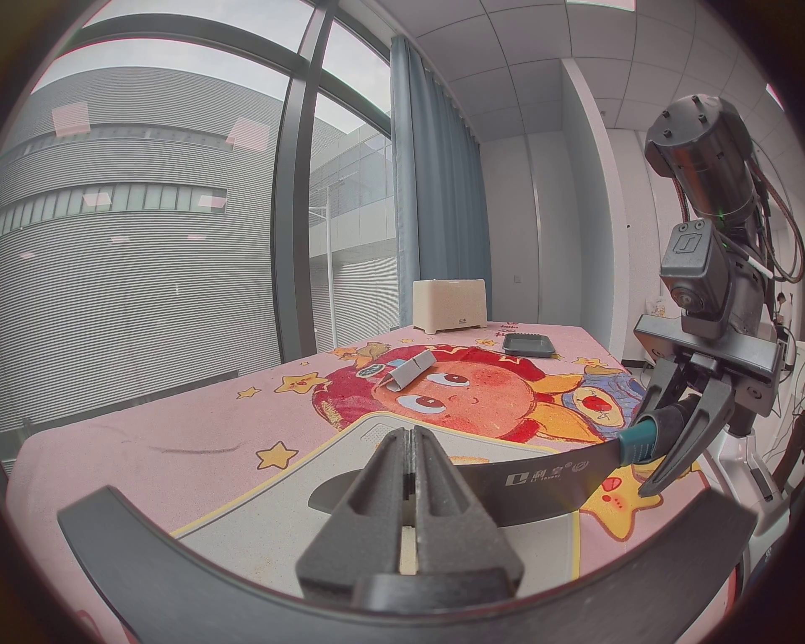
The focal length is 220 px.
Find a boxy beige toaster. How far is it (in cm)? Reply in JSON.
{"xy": [445, 305], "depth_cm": 64.7}
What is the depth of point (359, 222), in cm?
110.6
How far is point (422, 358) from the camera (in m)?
0.35
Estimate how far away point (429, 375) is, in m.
0.34
